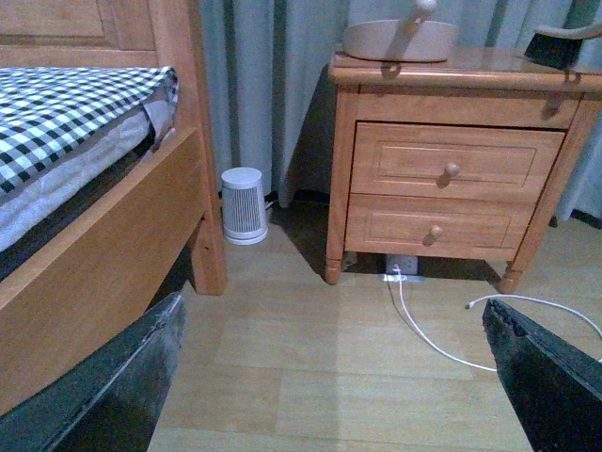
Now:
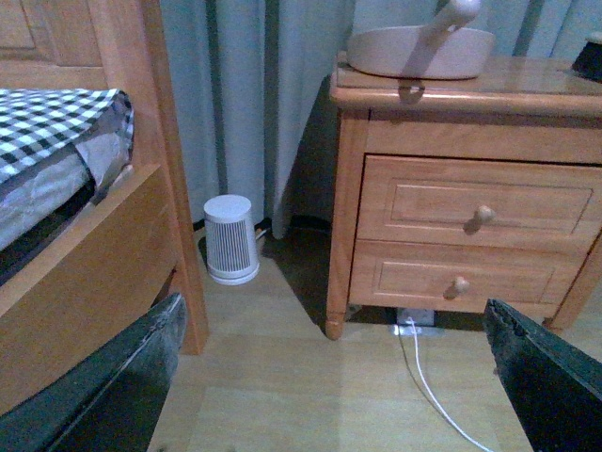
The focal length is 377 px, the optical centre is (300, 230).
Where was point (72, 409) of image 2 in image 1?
on the gripper
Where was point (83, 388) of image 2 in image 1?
on the gripper
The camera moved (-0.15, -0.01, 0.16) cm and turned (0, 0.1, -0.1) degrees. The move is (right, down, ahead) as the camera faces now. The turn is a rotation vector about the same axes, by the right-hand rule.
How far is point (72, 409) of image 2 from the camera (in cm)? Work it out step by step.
Same point in image 1: it moves with the camera, so can't triangulate
Depth by eye: about 6.2 cm
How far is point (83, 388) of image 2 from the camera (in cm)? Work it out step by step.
Same point in image 1: it moves with the camera, so can't triangulate
Depth by eye: about 6.6 cm
